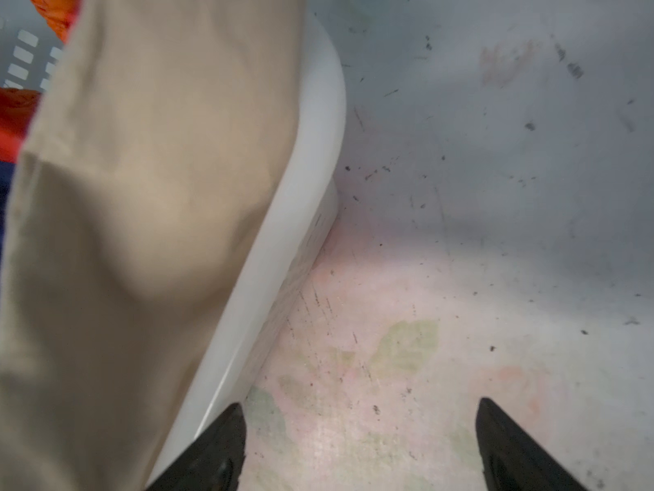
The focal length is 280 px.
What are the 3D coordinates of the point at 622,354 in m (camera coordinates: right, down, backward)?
(0.147, 0.050, -0.121)

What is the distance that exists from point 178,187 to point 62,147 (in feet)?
0.09

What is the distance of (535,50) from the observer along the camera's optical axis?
0.14m

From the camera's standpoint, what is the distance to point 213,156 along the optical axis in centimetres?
8.5

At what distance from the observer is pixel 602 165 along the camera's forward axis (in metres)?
0.13

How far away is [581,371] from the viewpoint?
127 mm

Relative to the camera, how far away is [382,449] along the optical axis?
0.17 m

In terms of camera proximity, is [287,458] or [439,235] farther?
[287,458]

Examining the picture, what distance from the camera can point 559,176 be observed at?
13.5 centimetres

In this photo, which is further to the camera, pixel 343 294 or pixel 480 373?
pixel 343 294

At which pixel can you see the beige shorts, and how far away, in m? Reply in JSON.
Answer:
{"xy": [148, 191], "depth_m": 0.086}

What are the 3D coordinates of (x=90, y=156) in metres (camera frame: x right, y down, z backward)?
(-0.062, -0.022, -0.081)

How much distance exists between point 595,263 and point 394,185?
11.3 centimetres

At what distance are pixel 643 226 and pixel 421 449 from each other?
163 mm

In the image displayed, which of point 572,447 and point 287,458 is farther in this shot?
point 287,458

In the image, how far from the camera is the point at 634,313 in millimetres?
119

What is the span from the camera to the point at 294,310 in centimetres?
20.0

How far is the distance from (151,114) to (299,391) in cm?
17.5
